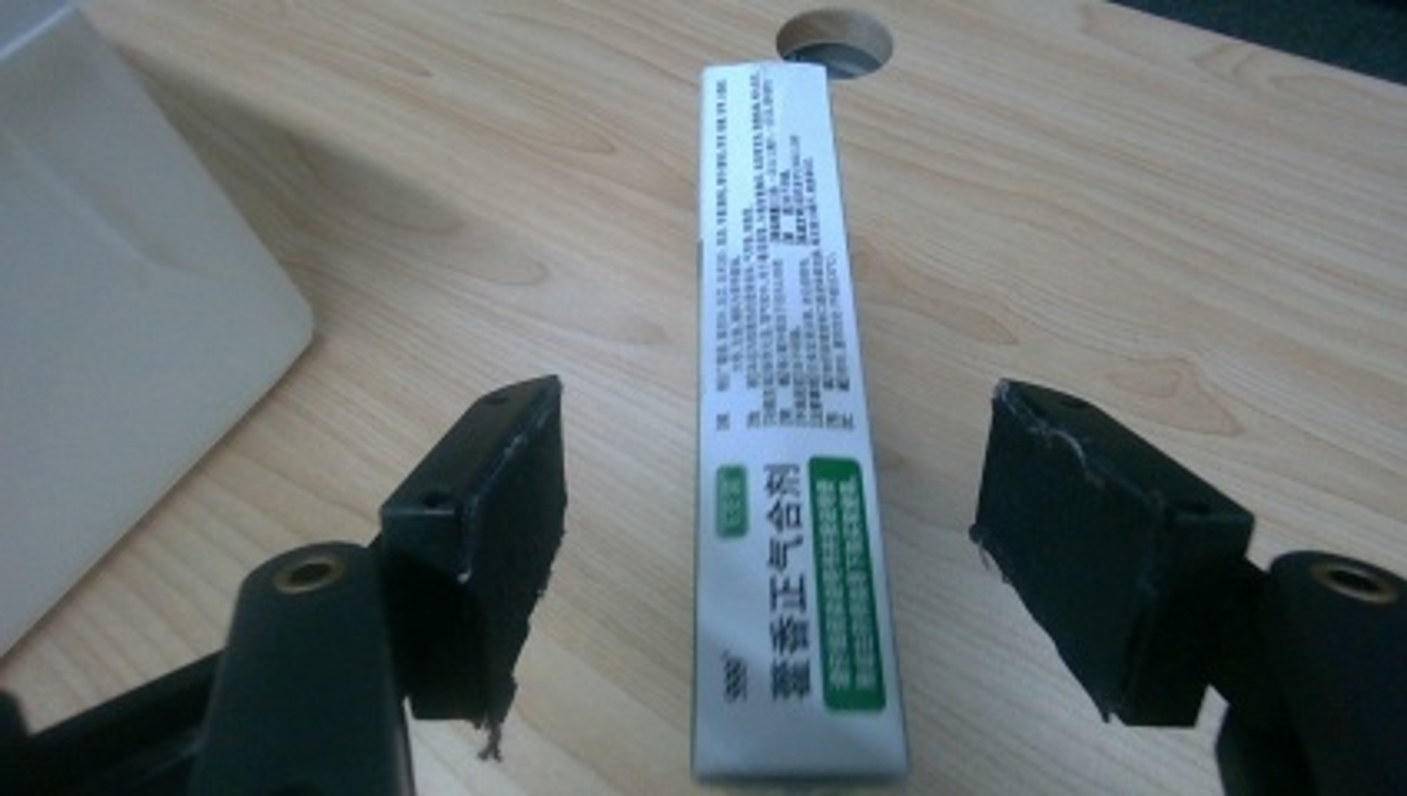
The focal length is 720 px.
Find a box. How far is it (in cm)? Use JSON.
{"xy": [798, 708], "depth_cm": 9.3}
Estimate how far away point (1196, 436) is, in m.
0.209
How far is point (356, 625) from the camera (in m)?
0.060
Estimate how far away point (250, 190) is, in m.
0.277
